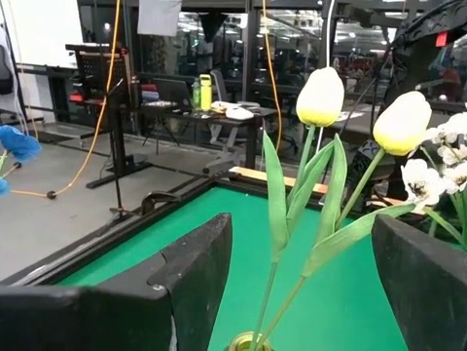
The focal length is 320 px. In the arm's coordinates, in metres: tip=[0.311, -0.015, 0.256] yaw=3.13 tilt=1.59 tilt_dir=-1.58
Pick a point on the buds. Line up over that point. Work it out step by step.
Buds: pixel (321, 96)
Spot straight below the gripper: below the picture
Gap right in the picture ≈ 0.023 m
Gap up in the picture ≈ 0.149 m
Picture right, in the arm's axes = (cos(yaw), sin(yaw)) = (cos(3.13), sin(3.13)) = (-1.000, 0.012)
Picture up, in the arm's axes = (-sin(yaw), cos(yaw)) = (-0.012, -1.000)
Move = gap right × picture right + gap up × picture up = 0.023 × (-1.000, 0.012) + 0.149 × (-0.012, -1.000) = (-0.025, -0.149) m
Target = tip + move = (0.311, -0.015) + (-0.025, -0.149) = (0.286, -0.164) m
Distance to move = √((-0.025)² + (-0.149)²) = 0.151 m
Lined up to begin with (within 0.02 m)? 0.151 ≥ 0.02, so no
